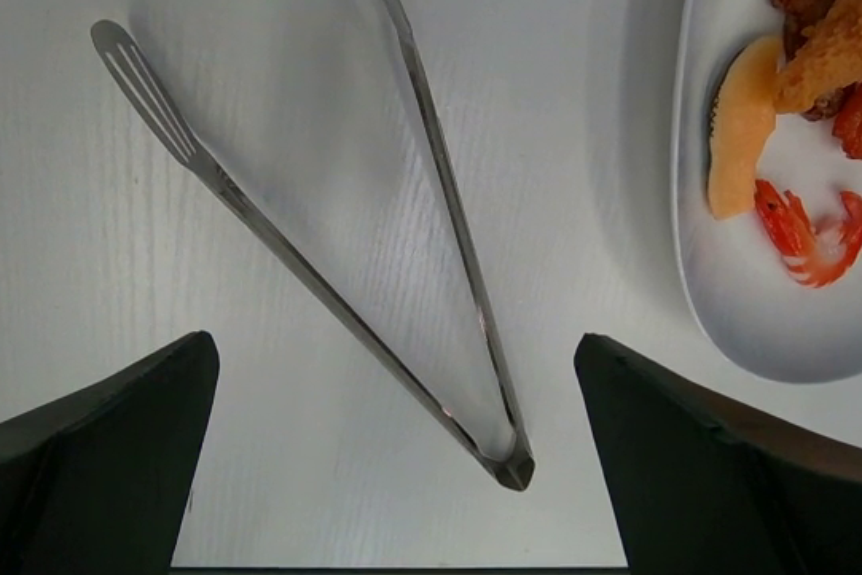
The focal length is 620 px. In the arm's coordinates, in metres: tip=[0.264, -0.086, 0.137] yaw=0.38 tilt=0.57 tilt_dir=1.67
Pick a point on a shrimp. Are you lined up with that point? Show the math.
Shrimp: pixel (818, 252)
Going straight down, the gripper lands at: (351, 220)
Offset right in the picture ≈ 0.222 m
Offset up in the picture ≈ -0.016 m
Picture right, in the arm's axes = (cos(yaw), sin(yaw)) = (cos(0.38), sin(0.38)) = (0.929, 0.371)
Picture up, in the arm's axes = (-sin(yaw), cos(yaw)) = (-0.371, 0.929)
Move = offset right × picture right + offset up × picture up = 0.222 × (0.929, 0.371) + (-0.016) × (-0.371, 0.929) = (0.212, 0.067) m
Target = tip + move = (0.264, -0.086) + (0.212, 0.067) = (0.476, -0.019) m
Length of the move = √(0.212² + 0.067²) = 0.222 m
Lined up (within 0.02 m)? 0.222 ≥ 0.02, so no
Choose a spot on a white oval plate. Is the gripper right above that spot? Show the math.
White oval plate: pixel (779, 328)
Going straight down, the gripper lands at: (351, 220)
Offset right in the picture ≈ 0.209 m
Offset up in the picture ≈ -0.056 m
Picture right, in the arm's axes = (cos(yaw), sin(yaw)) = (cos(0.38), sin(0.38)) = (0.929, 0.371)
Picture up, in the arm's axes = (-sin(yaw), cos(yaw)) = (-0.371, 0.929)
Move = offset right × picture right + offset up × picture up = 0.209 × (0.929, 0.371) + (-0.056) × (-0.371, 0.929) = (0.215, 0.026) m
Target = tip + move = (0.264, -0.086) + (0.215, 0.026) = (0.479, -0.060) m
Length of the move = √(0.215² + 0.026²) = 0.217 m
Lined up (within 0.02 m)? 0.217 ≥ 0.02, so no
